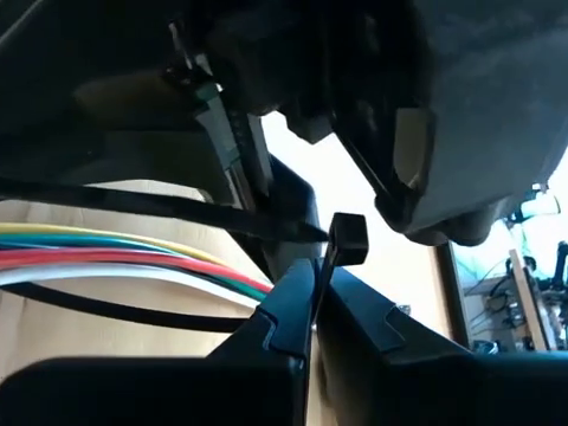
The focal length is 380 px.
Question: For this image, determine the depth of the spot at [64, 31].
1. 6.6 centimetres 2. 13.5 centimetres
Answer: 1

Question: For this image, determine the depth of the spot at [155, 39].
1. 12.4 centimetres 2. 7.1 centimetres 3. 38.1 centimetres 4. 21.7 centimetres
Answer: 2

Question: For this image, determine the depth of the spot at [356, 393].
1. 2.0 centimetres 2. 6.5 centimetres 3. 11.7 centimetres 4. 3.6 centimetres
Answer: 2

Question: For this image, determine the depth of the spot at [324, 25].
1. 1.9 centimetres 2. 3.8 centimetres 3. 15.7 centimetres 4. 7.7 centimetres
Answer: 4

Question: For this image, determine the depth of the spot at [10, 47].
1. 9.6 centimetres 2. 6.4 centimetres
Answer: 2

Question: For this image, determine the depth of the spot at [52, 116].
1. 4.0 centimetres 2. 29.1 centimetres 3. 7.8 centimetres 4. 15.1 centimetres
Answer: 3

